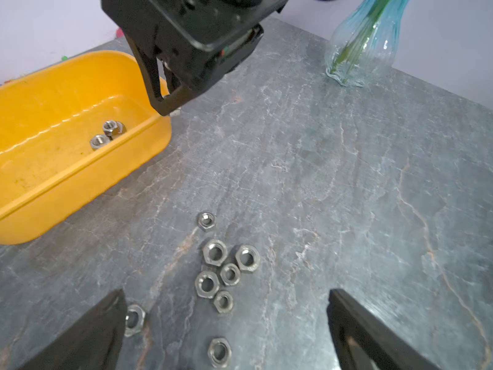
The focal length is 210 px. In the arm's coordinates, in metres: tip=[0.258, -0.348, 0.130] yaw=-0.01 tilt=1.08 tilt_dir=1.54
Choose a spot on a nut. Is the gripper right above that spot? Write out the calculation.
Nut: pixel (206, 275)
Spot straight below the gripper: (219, 319)
Gap right in the image ≈ -0.012 m
Gap up in the image ≈ 0.033 m
Image right, in the arm's axes = (cos(yaw), sin(yaw)) = (cos(-0.01), sin(-0.01)) = (1.000, -0.010)
Image up, in the arm's axes = (-sin(yaw), cos(yaw)) = (0.010, 1.000)
Move = gap right × image right + gap up × image up = -0.012 × (1.000, -0.010) + 0.033 × (0.010, 1.000) = (-0.012, 0.033) m
Goal = tip + move = (0.258, -0.348) + (-0.012, 0.033) = (0.246, -0.315) m
Length of the move = √((-0.012)² + 0.033²) = 0.035 m
Lined up (within 0.02 m)? 0.035 ≥ 0.02, so no
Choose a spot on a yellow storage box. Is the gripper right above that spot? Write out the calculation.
Yellow storage box: pixel (15, 168)
Spot straight below the gripper: (219, 319)
Gap right in the image ≈ -0.256 m
Gap up in the image ≈ 0.148 m
Image right, in the arm's axes = (cos(yaw), sin(yaw)) = (cos(-0.01), sin(-0.01)) = (1.000, -0.010)
Image up, in the arm's axes = (-sin(yaw), cos(yaw)) = (0.010, 1.000)
Move = gap right × image right + gap up × image up = -0.256 × (1.000, -0.010) + 0.148 × (0.010, 1.000) = (-0.255, 0.151) m
Goal = tip + move = (0.258, -0.348) + (-0.255, 0.151) = (0.003, -0.197) m
Length of the move = √((-0.255)² + 0.151²) = 0.296 m
Lined up (within 0.02 m)? 0.296 ≥ 0.02, so no
